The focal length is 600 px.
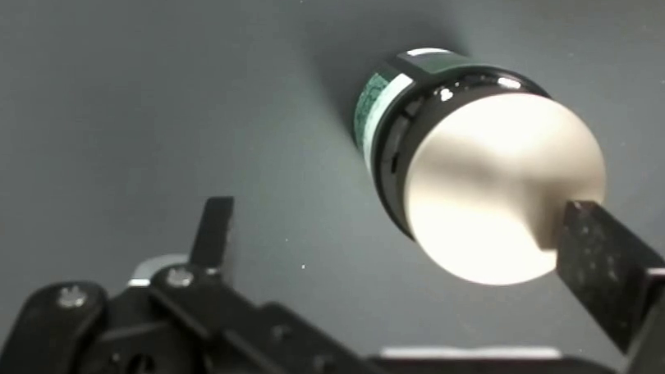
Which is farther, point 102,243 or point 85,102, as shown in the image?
point 102,243

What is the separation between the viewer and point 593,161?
164 mm

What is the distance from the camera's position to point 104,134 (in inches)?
10.77

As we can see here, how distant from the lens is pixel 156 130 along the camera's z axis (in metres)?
0.275

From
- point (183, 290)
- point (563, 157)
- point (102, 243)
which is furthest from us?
point (102, 243)

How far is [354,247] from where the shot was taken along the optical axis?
0.977 ft

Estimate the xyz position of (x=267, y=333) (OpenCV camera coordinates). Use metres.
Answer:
(-0.010, 0.022, 0.092)

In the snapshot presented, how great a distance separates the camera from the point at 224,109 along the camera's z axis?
27.3cm

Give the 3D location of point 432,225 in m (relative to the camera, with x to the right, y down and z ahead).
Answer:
(0.027, 0.011, 0.169)

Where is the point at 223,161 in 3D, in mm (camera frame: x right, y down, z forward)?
(-51, -12, 281)

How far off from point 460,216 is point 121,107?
17.3 cm

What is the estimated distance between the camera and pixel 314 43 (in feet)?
0.876

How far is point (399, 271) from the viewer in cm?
30.3

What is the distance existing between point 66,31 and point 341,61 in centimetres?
12.4

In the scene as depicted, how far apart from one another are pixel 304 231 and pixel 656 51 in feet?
0.587

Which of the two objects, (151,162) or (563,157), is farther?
(151,162)

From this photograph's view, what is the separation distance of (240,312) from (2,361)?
0.121 ft

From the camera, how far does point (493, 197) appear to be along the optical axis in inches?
6.53

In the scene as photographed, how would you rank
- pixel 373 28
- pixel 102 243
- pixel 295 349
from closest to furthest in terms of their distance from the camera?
pixel 295 349 < pixel 373 28 < pixel 102 243

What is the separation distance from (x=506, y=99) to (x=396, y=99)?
4.4 cm

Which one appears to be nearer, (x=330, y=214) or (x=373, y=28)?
(x=373, y=28)

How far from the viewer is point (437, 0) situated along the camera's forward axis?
0.265m

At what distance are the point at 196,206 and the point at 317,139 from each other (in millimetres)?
66
